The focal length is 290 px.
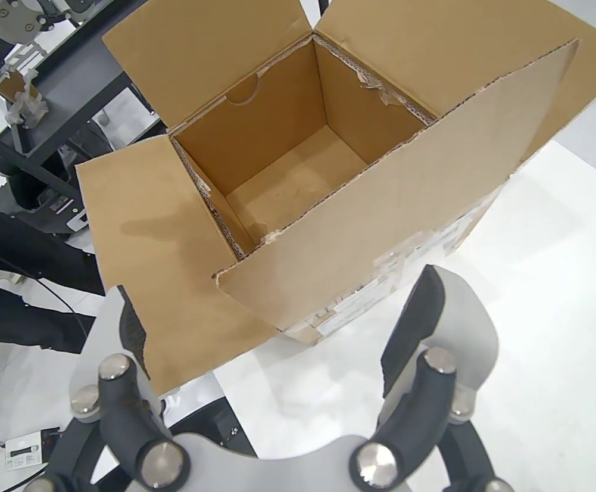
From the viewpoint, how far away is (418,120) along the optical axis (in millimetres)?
319

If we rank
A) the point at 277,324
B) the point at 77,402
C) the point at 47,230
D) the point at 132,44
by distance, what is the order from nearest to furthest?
the point at 77,402
the point at 277,324
the point at 132,44
the point at 47,230

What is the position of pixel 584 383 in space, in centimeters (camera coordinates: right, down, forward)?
(31.8, 15.3, 30.5)

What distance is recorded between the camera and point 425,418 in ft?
0.21

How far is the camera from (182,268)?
0.26 m

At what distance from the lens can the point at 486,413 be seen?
1.044ft

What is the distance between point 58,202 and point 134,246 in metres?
1.30

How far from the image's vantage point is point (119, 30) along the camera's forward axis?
0.985 feet

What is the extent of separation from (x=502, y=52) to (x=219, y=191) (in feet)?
1.29

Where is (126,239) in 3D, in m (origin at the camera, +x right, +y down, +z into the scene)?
(-0.170, -0.003, 0.275)

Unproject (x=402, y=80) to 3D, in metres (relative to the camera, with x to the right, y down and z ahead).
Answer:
(0.110, -0.172, 0.310)

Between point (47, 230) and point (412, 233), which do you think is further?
point (47, 230)

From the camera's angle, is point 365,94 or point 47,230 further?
point 47,230

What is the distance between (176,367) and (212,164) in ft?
0.99

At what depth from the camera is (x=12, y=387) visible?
3.842 ft

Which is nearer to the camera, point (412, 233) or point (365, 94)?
point (412, 233)

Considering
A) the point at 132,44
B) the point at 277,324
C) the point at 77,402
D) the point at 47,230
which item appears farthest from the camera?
the point at 47,230

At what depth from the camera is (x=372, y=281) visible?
0.932 feet

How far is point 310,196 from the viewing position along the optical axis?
1.506 feet

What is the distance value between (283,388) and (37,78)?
92.3 cm

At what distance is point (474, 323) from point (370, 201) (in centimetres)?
10.1

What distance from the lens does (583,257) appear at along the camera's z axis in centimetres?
35.1

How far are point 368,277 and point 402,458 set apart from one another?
20.9 centimetres
